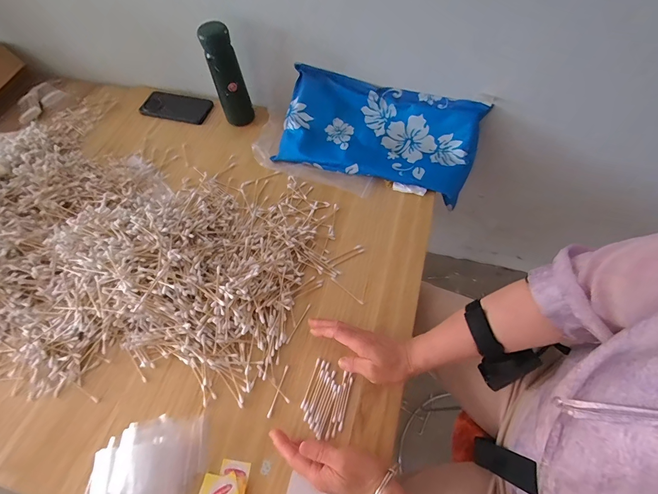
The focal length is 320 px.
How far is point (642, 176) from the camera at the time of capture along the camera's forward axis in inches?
20.06

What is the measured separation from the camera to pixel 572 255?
331 mm

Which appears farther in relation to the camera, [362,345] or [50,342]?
[50,342]

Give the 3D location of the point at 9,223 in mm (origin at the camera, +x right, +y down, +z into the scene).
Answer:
(-535, -39, 539)

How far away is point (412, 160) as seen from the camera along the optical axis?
587 millimetres

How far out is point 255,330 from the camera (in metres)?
0.476

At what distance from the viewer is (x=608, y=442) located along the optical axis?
0.691 ft

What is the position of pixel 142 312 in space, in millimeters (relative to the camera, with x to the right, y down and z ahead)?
(-266, 94, 460)

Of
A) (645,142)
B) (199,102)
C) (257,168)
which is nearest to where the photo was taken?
(645,142)

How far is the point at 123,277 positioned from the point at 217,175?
0.878ft

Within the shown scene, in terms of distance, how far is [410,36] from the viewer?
46.6 cm

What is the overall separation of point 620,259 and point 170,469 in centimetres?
53.3

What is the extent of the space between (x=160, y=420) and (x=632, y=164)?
78.0 centimetres

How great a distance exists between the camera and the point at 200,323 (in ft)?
1.533

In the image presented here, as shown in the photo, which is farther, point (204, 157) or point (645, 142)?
point (204, 157)

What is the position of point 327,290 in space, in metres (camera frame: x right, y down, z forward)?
(-0.002, 0.069, 0.518)

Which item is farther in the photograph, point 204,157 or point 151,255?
point 204,157

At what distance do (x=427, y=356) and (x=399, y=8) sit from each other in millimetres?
456

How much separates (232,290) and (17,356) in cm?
32.4

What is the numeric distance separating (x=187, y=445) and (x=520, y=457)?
39.8 centimetres

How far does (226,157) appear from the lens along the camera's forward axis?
0.655 m

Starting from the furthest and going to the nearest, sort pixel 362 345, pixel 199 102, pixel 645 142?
pixel 199 102 > pixel 645 142 > pixel 362 345

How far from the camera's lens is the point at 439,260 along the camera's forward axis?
3.161 ft
